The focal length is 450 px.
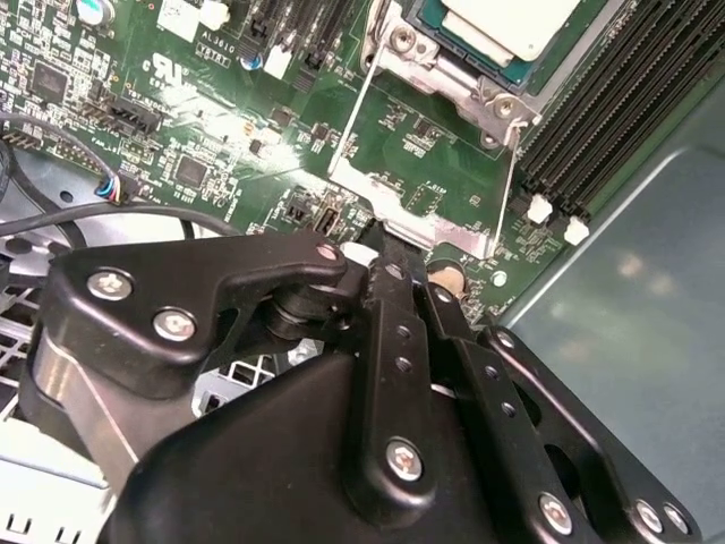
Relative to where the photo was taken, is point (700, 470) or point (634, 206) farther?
point (700, 470)

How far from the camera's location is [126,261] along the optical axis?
0.08 metres

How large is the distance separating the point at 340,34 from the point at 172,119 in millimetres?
73

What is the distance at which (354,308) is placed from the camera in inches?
4.59

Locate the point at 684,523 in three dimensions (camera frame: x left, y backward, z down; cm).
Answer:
(-6.0, -8.2, 4.7)

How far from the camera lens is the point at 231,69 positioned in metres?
0.17

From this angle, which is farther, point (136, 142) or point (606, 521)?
point (136, 142)

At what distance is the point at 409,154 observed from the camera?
0.606 ft

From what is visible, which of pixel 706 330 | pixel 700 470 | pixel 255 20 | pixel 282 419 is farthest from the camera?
pixel 700 470

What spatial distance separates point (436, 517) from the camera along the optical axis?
0.06m

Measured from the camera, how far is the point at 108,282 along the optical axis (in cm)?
7.0

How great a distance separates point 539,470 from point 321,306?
0.06m

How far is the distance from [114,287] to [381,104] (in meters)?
0.13

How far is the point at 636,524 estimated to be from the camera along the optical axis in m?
0.08

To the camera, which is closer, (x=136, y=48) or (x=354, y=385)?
(x=354, y=385)

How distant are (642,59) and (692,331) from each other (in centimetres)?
10.5

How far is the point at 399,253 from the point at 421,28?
0.263 feet

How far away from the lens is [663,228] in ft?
0.55

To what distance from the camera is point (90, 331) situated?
0.06m

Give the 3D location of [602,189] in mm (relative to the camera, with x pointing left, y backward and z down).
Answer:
(-104, -191, -34)

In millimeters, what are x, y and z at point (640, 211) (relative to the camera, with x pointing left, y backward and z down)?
(-114, -182, -24)

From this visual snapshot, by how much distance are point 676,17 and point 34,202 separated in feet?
0.84

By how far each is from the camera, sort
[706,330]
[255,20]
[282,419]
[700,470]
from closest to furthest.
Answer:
[282,419] → [255,20] → [706,330] → [700,470]
